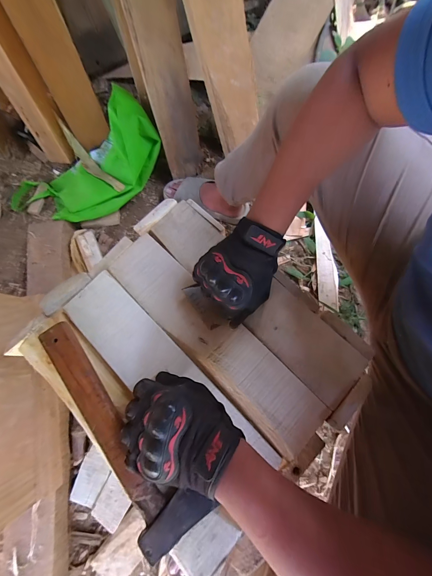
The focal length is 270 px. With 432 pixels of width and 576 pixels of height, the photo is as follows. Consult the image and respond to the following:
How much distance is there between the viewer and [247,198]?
70.7 cm

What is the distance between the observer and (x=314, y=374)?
1.302 ft

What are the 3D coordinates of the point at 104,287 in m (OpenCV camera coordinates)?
(-0.181, -0.004, 0.450)

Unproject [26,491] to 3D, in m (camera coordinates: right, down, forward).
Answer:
(-0.394, 0.421, 0.633)

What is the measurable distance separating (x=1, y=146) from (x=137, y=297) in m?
1.04

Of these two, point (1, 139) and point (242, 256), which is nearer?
point (242, 256)

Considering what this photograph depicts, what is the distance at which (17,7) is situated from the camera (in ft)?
2.02

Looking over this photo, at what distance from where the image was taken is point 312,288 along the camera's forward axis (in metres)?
0.78

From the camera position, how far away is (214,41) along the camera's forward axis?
572mm

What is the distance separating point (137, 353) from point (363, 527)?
32.9 centimetres

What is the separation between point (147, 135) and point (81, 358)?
2.279 ft

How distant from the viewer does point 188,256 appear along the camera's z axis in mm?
453

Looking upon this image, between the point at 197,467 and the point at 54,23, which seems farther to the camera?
the point at 54,23

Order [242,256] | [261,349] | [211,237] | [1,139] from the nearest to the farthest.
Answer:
[242,256], [261,349], [211,237], [1,139]

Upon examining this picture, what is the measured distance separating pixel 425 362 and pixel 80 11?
1577 millimetres

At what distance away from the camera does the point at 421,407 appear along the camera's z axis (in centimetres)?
35.8

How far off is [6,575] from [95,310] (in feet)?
2.30

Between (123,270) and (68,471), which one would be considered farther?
(68,471)

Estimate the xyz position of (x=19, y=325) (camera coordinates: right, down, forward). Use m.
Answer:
(-0.468, 0.084, 0.682)

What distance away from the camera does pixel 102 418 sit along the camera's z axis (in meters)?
0.39

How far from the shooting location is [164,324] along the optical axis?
433 mm

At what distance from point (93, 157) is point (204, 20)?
0.57 meters

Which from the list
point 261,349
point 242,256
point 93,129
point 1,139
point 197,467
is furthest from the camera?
point 1,139
